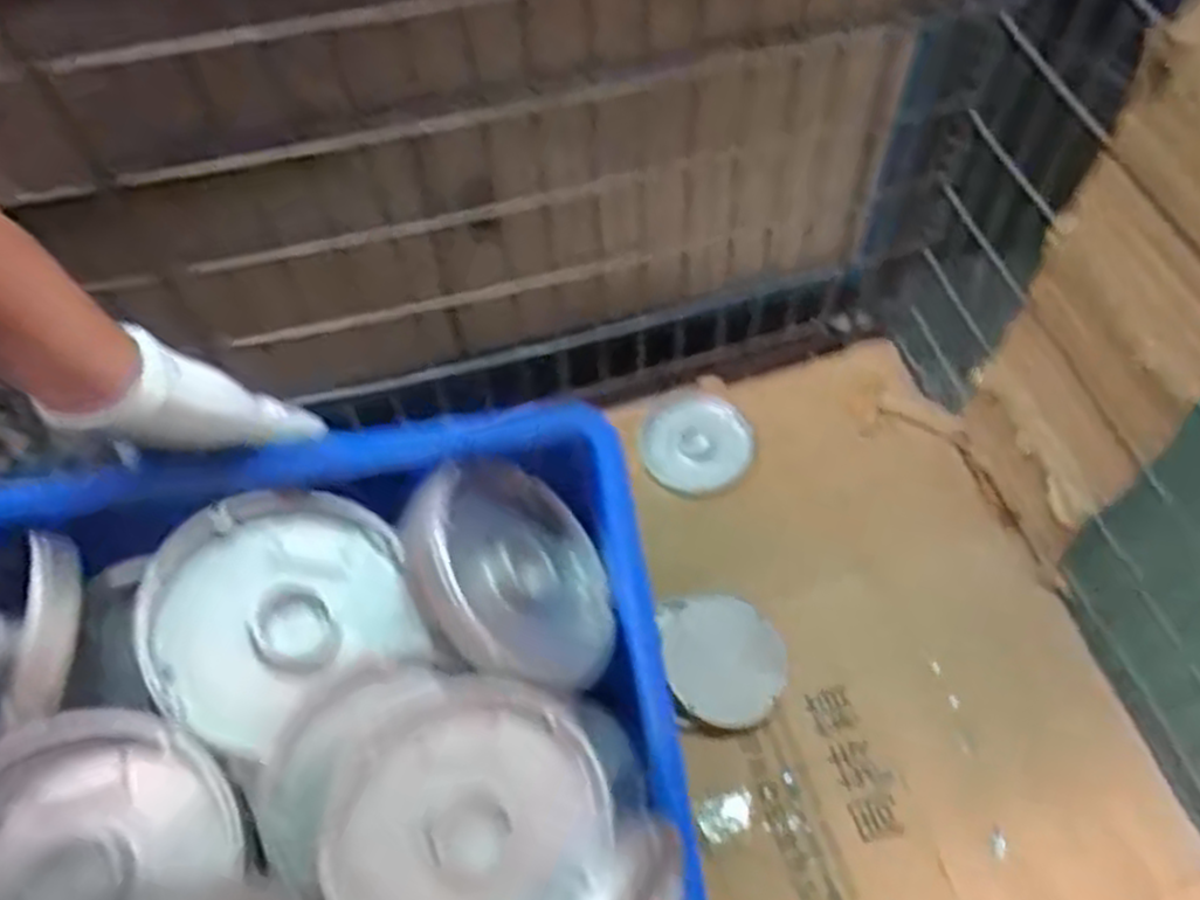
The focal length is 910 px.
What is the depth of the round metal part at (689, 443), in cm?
114.0
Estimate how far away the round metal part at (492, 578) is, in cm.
52.4
